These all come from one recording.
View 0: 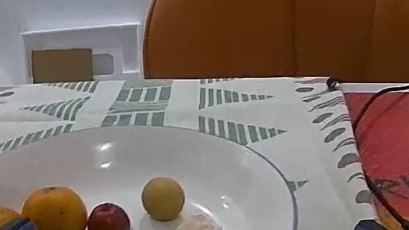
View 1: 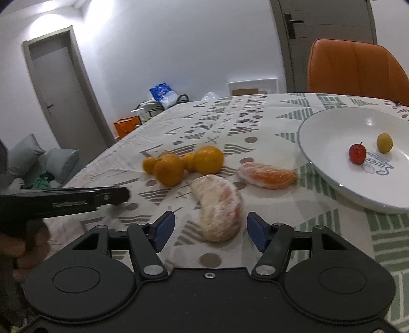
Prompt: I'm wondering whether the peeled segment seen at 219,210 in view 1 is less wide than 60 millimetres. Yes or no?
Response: Yes.

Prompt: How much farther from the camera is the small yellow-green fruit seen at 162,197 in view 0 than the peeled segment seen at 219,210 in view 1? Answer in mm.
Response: 126 millimetres.

